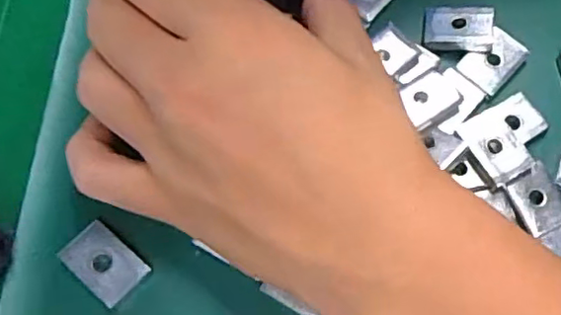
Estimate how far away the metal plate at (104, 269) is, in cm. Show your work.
Endpoints: (75, 236), (131, 291)
Real span: about 2.8 cm
Span in the image = sqrt((131 - 75)^2 + (291 - 236)^2) = 78 px
Focal length: about 600 px
Distance = focal length * real span / span in the image = 600 * 2.8 / 78 = 21.5 cm
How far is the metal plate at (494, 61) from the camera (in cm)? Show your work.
Endpoints: (514, 38), (472, 83)
Real span: about 2.5 cm
Span in the image = sqrt((514 - 472)^2 + (83 - 38)^2) = 62 px
Distance = focal length * real span / span in the image = 600 * 2.5 / 62 = 24.2 cm
